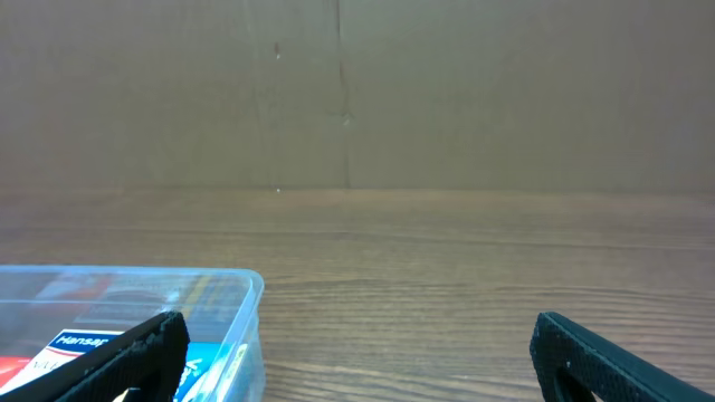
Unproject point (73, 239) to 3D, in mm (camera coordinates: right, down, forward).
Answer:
(-417, 59, 532)

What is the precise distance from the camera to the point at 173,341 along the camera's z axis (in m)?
0.089

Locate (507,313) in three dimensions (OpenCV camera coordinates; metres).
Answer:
(0.151, 0.112, 0.355)

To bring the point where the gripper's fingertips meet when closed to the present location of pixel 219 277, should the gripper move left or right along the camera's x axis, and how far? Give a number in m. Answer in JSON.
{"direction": "left", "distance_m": 0.102}

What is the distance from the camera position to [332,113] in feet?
1.960

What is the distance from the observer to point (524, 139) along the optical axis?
22.62 inches

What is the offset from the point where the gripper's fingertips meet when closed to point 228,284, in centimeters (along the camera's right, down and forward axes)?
(-9.6, 3.0, 18.1)

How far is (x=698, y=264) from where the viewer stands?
40.6 cm

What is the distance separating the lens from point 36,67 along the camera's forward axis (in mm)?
630

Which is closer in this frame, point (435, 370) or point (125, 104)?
point (435, 370)

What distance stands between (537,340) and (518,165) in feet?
1.823

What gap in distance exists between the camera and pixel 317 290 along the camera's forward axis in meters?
0.401

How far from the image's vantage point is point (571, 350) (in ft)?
0.253

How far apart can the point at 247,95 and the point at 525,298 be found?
0.505 meters

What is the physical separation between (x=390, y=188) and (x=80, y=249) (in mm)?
477

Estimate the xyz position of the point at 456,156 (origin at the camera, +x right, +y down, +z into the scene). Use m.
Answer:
(0.169, -0.071, 0.602)

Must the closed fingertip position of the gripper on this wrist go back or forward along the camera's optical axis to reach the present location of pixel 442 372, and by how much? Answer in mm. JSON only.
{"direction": "forward", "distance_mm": 203}

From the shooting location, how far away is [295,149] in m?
0.633

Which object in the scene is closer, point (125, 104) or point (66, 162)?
point (125, 104)

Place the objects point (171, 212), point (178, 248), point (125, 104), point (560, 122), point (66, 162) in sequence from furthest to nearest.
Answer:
point (66, 162), point (125, 104), point (171, 212), point (560, 122), point (178, 248)

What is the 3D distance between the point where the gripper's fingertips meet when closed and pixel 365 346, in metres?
0.253

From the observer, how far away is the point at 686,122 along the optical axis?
1.745 feet

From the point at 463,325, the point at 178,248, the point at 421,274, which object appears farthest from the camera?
the point at 178,248

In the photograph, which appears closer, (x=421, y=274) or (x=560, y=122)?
(x=421, y=274)

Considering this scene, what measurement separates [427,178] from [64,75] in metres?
0.660

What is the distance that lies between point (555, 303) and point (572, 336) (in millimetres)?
335

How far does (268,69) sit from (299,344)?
1.415 ft
